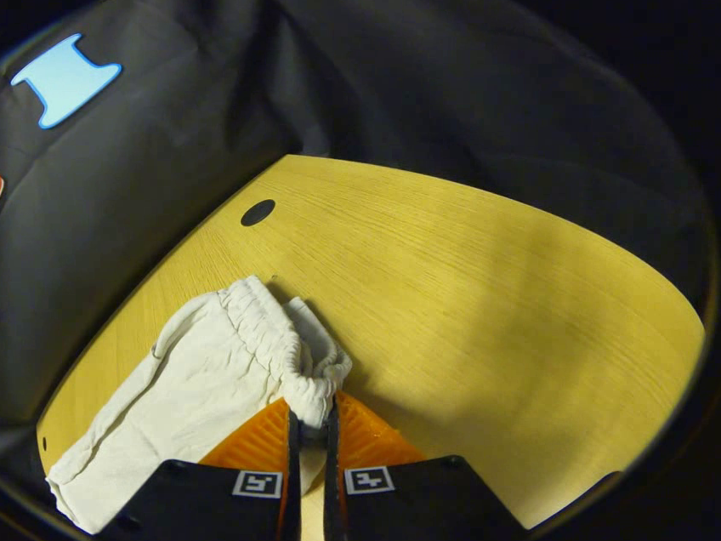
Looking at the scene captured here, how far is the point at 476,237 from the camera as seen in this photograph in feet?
0.690

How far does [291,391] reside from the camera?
0.114 metres

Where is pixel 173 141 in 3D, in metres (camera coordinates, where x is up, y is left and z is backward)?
(0.247, 0.289, -0.318)

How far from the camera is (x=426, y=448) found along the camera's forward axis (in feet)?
0.386

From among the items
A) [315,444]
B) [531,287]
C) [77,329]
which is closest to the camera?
[315,444]

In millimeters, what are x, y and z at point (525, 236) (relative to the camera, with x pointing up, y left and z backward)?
(32, -138, -193)

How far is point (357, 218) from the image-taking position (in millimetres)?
278

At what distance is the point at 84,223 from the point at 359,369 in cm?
46.3

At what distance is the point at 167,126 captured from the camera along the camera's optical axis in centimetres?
29.5

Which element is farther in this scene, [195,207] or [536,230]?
[195,207]

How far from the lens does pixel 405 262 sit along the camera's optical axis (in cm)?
21.6

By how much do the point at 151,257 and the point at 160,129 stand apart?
263 mm

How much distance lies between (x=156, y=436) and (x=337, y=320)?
0.204 m

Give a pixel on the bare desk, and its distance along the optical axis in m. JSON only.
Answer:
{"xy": [485, 309], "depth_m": 0.168}

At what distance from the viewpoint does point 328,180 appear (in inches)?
14.23

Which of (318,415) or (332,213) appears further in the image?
(332,213)

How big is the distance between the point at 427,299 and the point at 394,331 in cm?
3.4

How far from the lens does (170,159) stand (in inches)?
13.03
